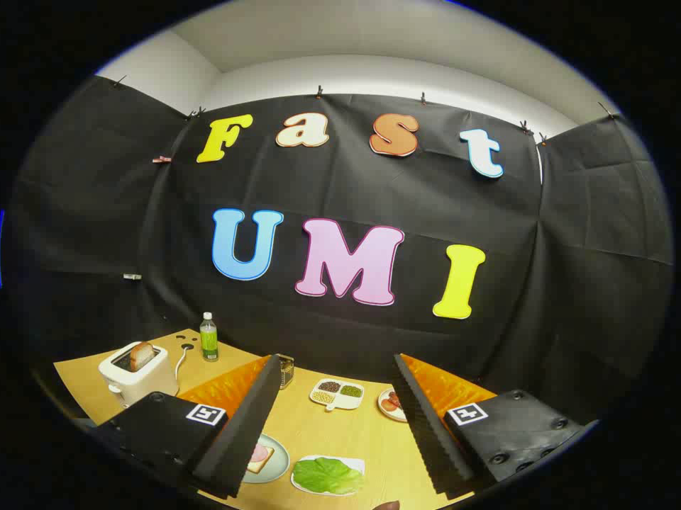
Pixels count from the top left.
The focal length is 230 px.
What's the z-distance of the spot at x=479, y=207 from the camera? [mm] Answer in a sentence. The distance from the camera to the spot at x=479, y=207 is 721 millimeters.
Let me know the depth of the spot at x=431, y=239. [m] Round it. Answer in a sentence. From the viewpoint of this photo, the spot at x=431, y=239 is 0.75 meters away.
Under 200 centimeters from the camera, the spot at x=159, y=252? Yep.
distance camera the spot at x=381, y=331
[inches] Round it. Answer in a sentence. The spot at x=381, y=331 lies at roughly 30 inches from the camera.
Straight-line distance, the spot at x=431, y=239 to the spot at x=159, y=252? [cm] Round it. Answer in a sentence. distance from the spot at x=431, y=239 to the spot at x=159, y=252 is roughly 125 centimeters
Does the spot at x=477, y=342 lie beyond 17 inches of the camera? Yep.
